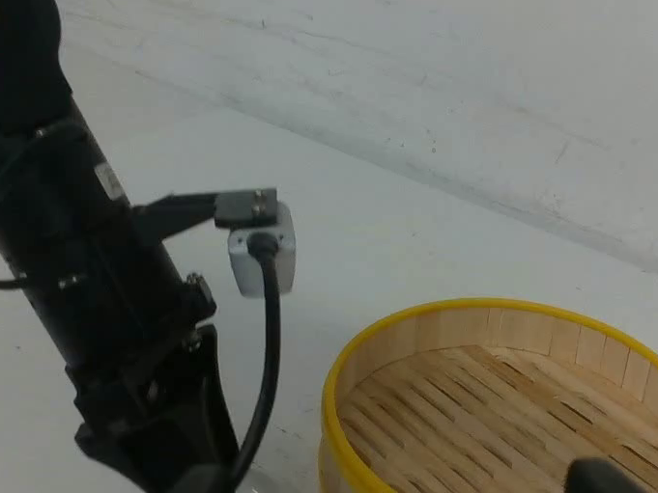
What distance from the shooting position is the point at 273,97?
1.11m

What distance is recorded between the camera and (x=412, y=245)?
2.731 ft

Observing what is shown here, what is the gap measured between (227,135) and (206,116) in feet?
0.23

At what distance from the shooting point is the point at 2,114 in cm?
34.4

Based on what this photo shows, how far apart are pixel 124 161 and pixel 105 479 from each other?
1.689ft

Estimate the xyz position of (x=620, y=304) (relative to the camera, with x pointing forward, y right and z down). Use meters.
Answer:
(0.746, 0.252, 0.050)

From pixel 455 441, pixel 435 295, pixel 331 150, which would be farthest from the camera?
pixel 331 150

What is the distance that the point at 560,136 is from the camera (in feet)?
2.72

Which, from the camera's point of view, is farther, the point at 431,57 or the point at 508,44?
the point at 431,57

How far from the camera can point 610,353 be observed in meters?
0.59

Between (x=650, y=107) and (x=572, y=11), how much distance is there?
0.11m

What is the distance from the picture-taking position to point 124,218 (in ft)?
1.22

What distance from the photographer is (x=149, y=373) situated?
373mm

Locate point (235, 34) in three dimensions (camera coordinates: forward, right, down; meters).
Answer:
(1.119, -0.116, -0.264)

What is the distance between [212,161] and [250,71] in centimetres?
18.1

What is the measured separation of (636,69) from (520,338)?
28.2 cm

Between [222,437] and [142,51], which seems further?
[142,51]

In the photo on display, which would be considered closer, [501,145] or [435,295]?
[435,295]

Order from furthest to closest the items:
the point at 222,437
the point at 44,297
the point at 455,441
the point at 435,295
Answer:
the point at 435,295 > the point at 455,441 > the point at 222,437 > the point at 44,297

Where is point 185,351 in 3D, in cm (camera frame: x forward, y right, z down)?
(38.4, -6.3, 4.6)

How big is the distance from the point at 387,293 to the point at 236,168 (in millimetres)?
304

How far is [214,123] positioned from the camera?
1.11 metres

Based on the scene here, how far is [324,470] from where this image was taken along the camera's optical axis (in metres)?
0.51
